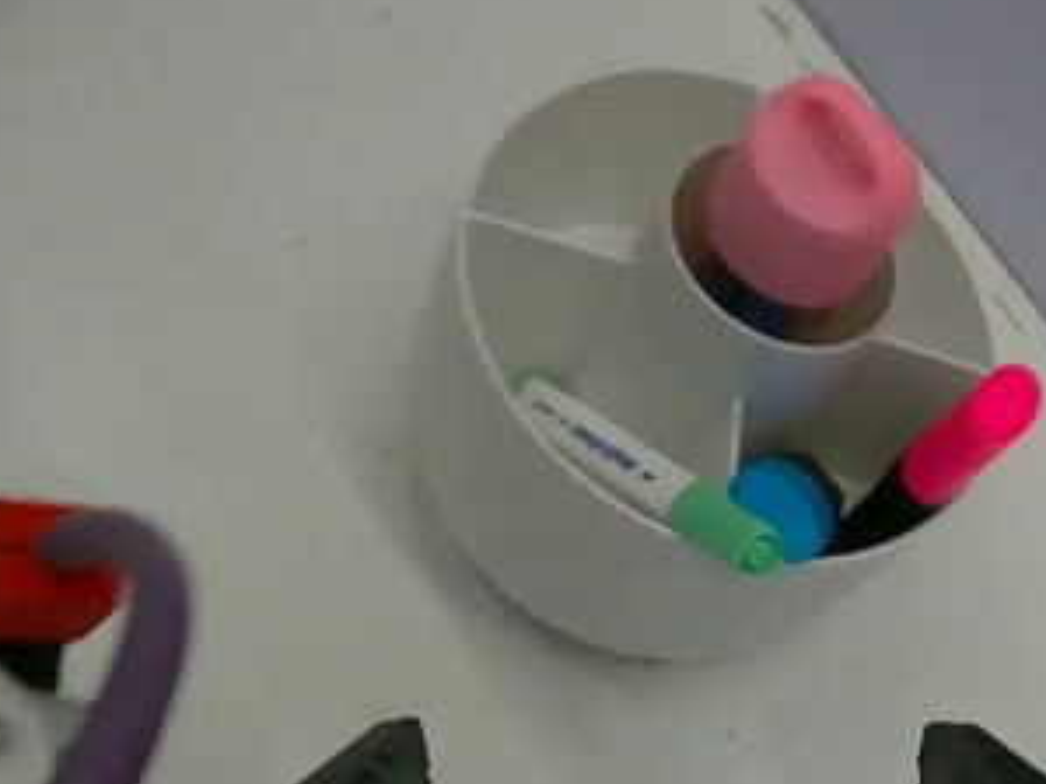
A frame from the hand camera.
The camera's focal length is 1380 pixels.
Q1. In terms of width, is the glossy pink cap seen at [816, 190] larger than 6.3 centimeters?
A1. no

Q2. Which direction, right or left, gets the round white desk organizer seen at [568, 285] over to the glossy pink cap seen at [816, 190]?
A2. right

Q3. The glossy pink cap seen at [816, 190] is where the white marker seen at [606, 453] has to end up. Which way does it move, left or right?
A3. right

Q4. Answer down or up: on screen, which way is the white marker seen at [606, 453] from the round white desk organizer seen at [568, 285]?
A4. down

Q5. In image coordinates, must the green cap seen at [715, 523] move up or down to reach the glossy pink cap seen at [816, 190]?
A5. up

